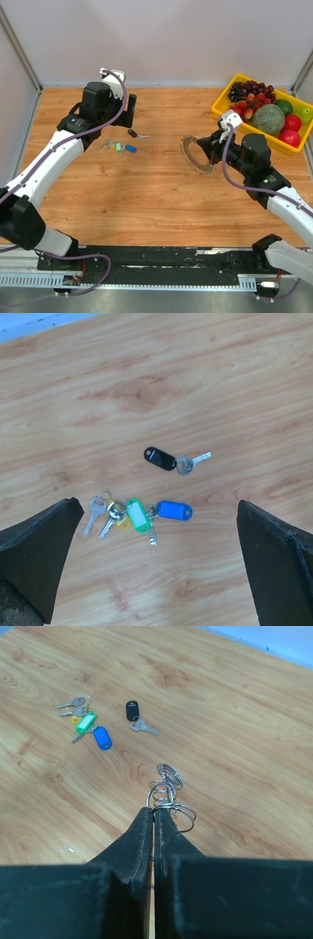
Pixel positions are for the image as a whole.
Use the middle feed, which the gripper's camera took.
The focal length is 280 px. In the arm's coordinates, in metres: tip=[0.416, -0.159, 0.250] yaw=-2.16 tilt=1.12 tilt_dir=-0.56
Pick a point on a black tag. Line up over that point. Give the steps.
Black tag: at (169, 459)
Going straight down, the gripper lands at: (166, 525)
Error right in the image ~ 0.006 m
Error up in the image ~ 0.090 m
Image right, in the arm's axes = (cos(yaw), sin(yaw)) = (cos(-2.16), sin(-2.16)) = (-0.556, -0.831)
Image up, in the arm's axes = (-sin(yaw), cos(yaw)) = (0.831, -0.556)
Move = error right * image right + error up * image up = 0.006 * (-0.556, -0.831) + 0.090 * (0.831, -0.556) = (0.071, -0.055) m
Target = tip + move = (0.416, -0.159) + (0.071, -0.055) = (0.487, -0.214) m
Length of the move = sqrt(0.071**2 + (-0.055)**2) = 0.090 m
Lined up already (within 0.02 m)? 0.090 >= 0.02, so no
